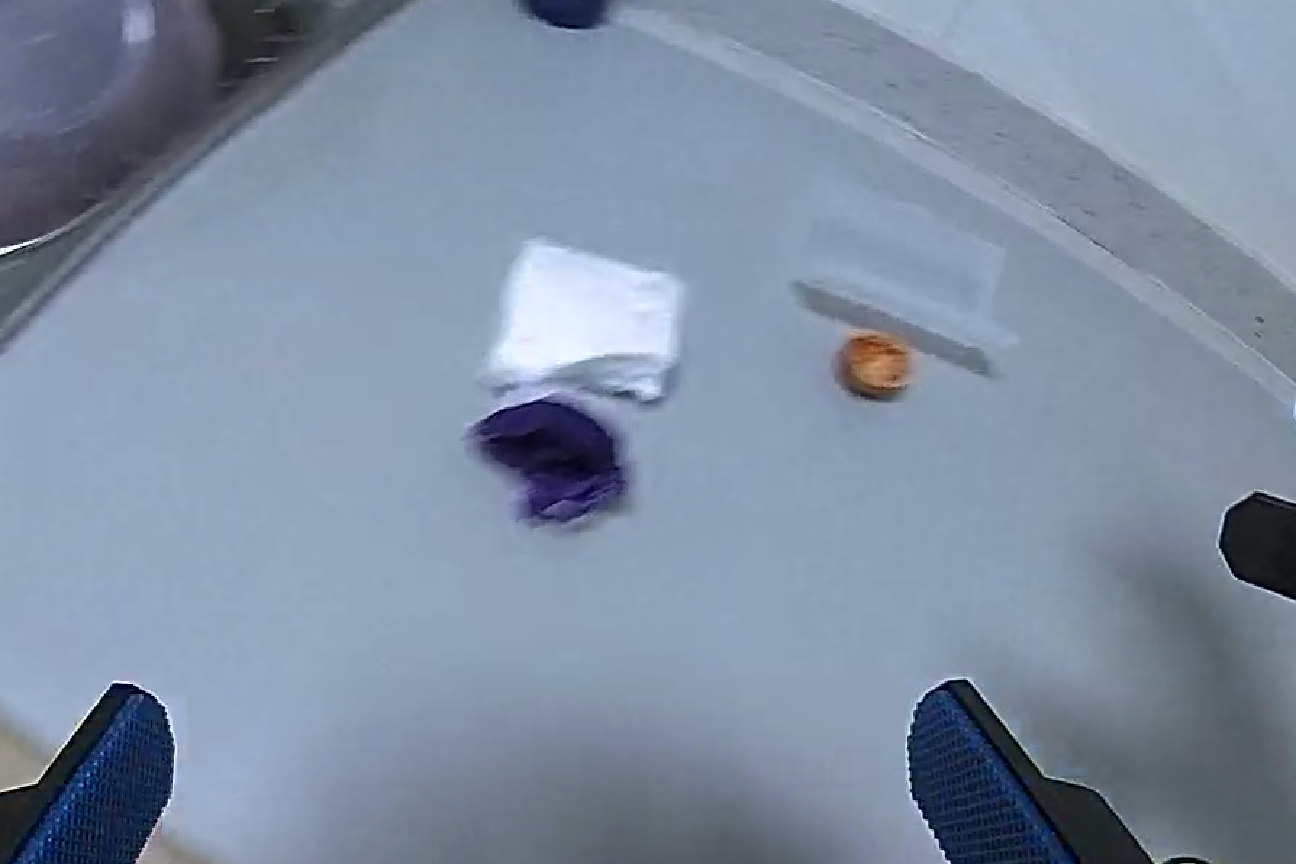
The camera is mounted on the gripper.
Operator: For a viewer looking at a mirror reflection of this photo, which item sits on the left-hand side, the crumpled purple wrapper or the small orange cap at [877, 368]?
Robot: the small orange cap
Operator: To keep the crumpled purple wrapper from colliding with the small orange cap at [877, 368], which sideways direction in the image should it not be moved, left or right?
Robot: right
